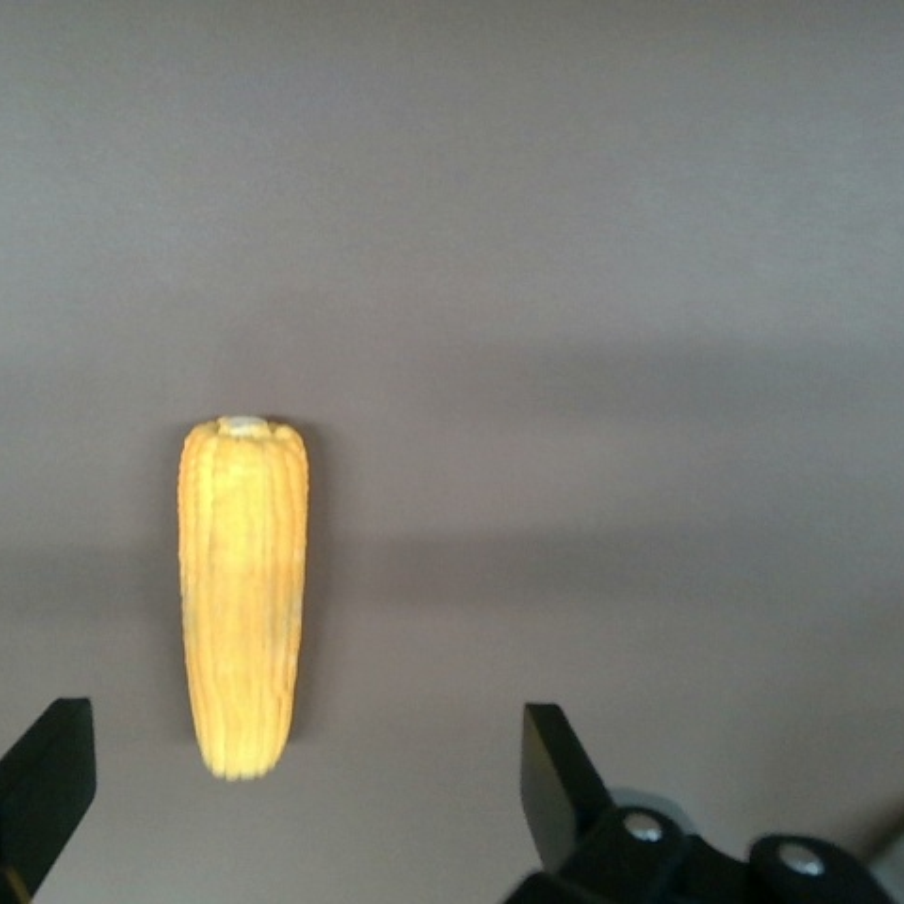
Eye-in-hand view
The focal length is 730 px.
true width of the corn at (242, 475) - 5 cm
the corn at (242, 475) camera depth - 27 cm
